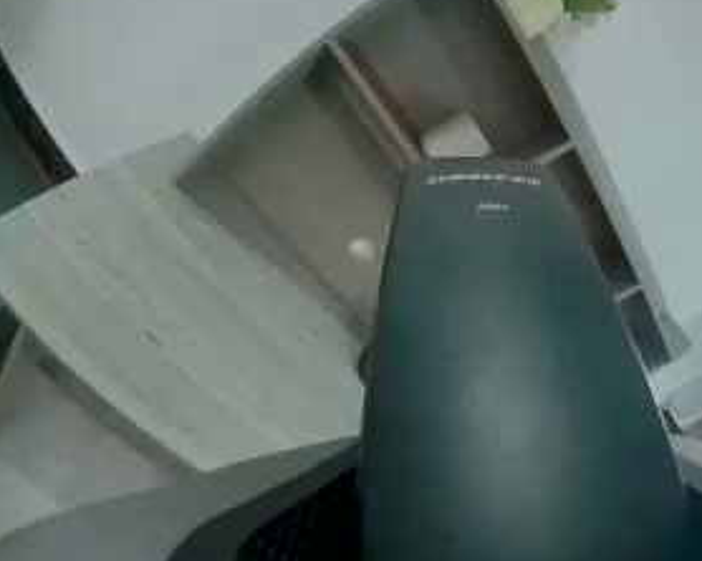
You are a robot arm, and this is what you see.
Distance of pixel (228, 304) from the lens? 59.7 cm
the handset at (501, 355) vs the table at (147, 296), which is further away the table
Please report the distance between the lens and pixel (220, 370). 53.1 cm
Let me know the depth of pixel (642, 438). 6.8 cm
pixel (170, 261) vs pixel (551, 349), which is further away pixel (170, 261)
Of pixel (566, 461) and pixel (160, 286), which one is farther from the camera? pixel (160, 286)
